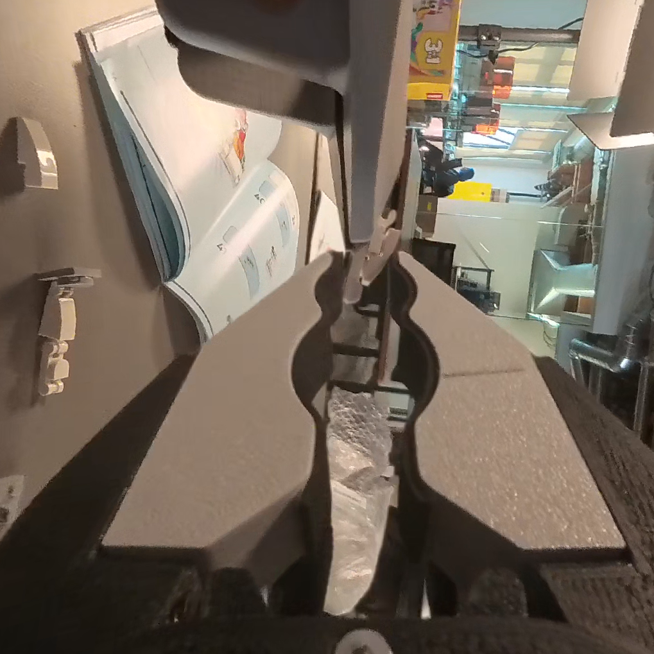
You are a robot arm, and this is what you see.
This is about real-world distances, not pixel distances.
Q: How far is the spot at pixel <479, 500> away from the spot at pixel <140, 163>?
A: Looks like 9.4 inches.
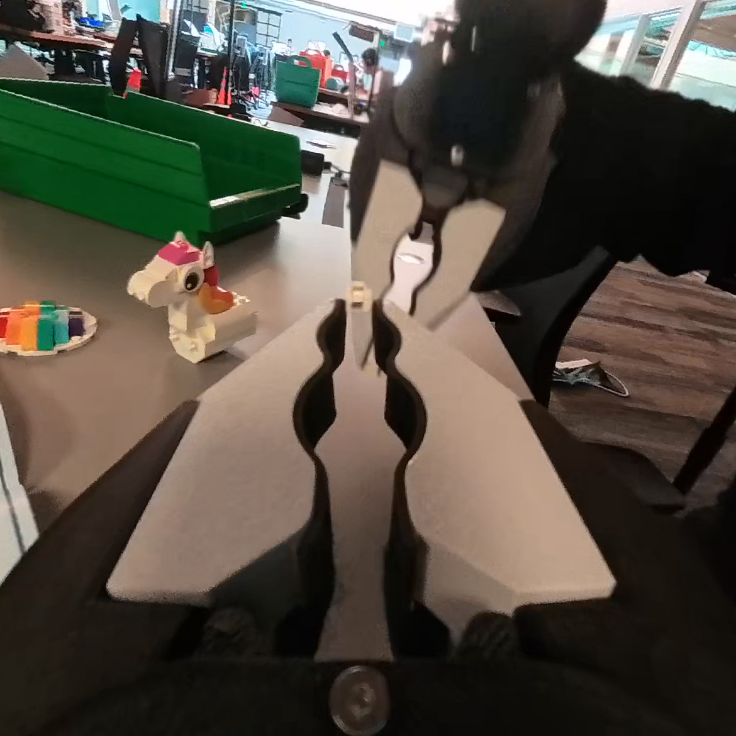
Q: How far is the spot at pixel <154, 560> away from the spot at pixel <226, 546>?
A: Looks like 0.4 inches.
